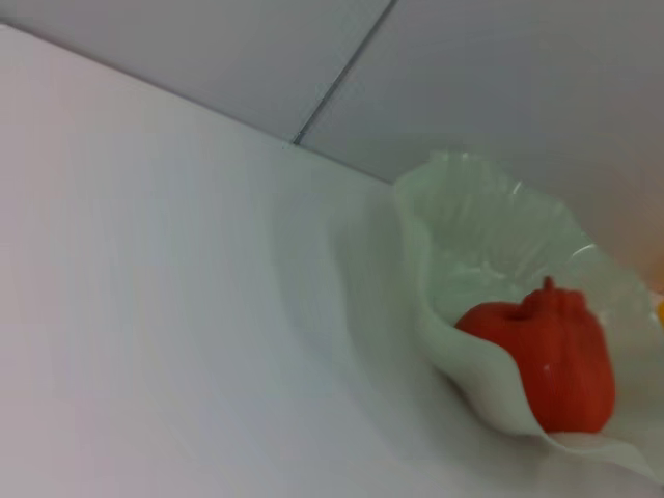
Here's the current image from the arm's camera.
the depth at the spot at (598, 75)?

About 404mm from the camera.

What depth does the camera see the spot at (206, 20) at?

347mm or so.

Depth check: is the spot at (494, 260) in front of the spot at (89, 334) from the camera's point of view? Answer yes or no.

no

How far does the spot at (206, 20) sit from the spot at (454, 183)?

I'd say 182mm.

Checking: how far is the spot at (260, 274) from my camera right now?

About 318mm.

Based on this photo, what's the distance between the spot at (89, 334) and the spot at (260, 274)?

They're about 97mm apart.

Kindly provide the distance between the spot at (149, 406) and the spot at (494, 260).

Roughly 288mm.

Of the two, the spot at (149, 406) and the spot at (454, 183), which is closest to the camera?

The spot at (149, 406) is nearer the lens.

